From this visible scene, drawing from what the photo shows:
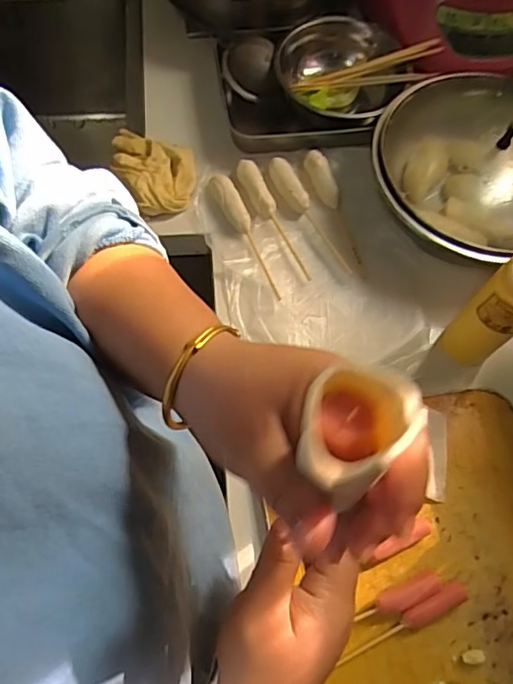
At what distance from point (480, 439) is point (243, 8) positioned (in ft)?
2.112

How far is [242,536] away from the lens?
370 mm

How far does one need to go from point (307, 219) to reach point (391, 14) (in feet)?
1.045

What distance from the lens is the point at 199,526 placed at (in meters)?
0.328

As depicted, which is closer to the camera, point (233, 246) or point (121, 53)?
point (233, 246)

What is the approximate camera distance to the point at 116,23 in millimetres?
905

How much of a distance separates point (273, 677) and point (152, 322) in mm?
178

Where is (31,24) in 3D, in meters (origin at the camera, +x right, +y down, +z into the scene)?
(-0.374, -0.514, 0.908)

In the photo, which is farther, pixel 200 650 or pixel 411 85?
pixel 411 85

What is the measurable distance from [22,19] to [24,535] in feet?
3.184

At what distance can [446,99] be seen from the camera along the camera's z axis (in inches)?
28.95

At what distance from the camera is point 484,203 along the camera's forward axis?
713 millimetres

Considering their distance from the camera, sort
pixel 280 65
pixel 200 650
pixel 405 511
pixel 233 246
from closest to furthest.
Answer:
pixel 405 511
pixel 200 650
pixel 233 246
pixel 280 65

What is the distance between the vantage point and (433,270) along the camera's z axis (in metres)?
0.706

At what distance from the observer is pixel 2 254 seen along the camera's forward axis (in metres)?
0.217

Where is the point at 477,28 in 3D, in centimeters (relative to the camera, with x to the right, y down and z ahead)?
(29.3, -41.2, 77.4)

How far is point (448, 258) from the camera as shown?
0.699m

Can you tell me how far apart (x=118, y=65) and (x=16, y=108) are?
74.2cm

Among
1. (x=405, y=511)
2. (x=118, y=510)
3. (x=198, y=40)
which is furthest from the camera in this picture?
(x=198, y=40)

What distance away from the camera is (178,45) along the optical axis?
85.5 cm

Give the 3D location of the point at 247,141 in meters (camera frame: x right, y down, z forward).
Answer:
(-0.014, -0.259, 0.727)

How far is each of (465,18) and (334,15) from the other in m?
0.173

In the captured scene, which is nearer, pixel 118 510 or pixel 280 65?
pixel 118 510
